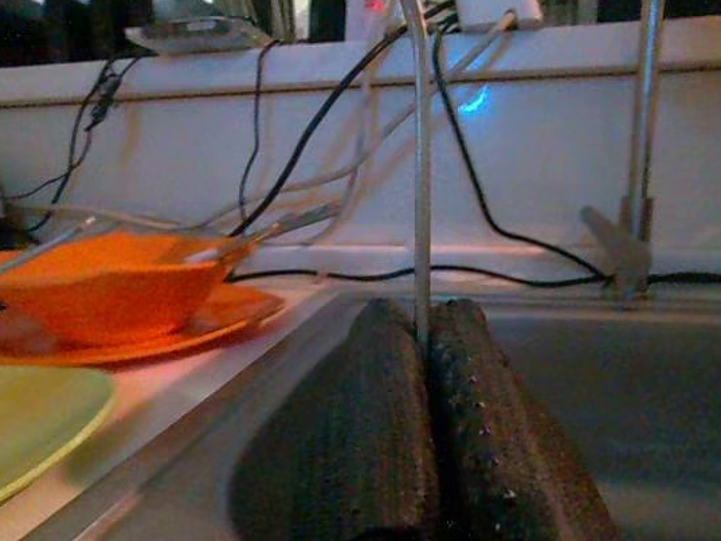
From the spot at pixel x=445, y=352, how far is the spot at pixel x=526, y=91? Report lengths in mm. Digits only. 457
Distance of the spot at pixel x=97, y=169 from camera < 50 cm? no
